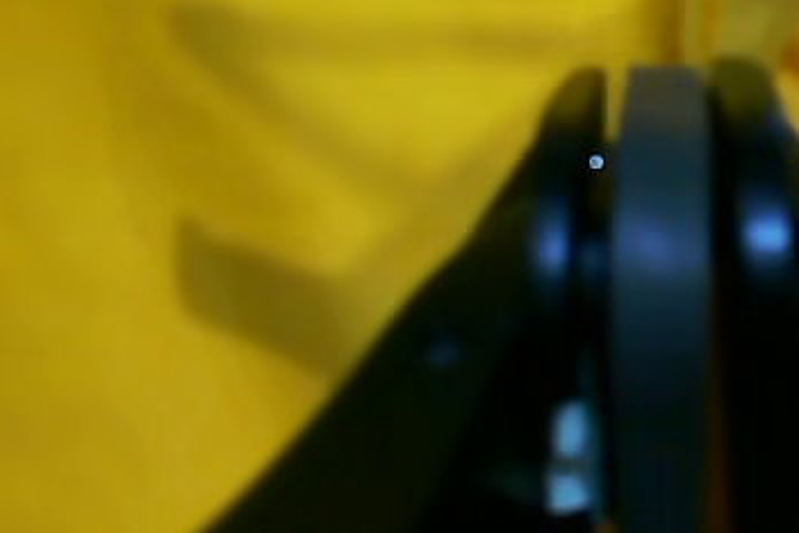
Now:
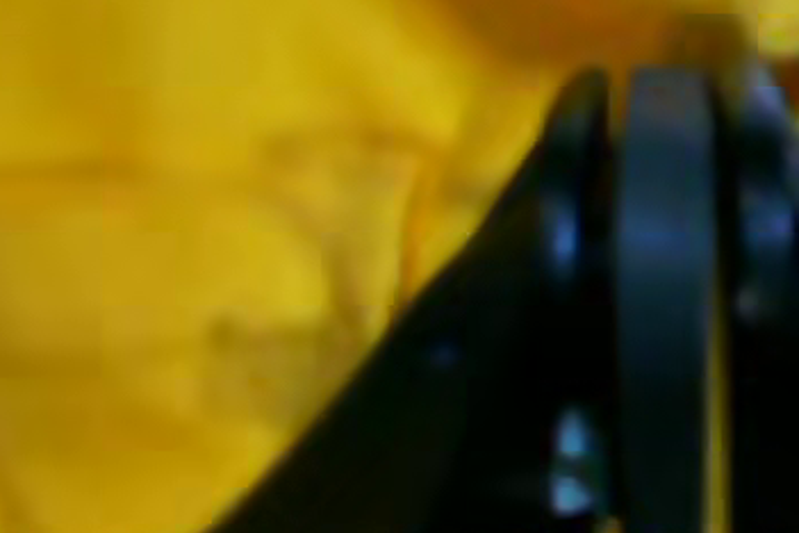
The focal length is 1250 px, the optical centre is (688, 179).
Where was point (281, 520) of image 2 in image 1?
on the gripper
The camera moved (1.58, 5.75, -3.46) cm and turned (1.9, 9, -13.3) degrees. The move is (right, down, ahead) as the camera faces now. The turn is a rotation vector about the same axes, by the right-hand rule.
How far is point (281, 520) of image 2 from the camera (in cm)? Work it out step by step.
Same point in image 1: it moves with the camera, so can't triangulate
Depth ~ 6.8 cm
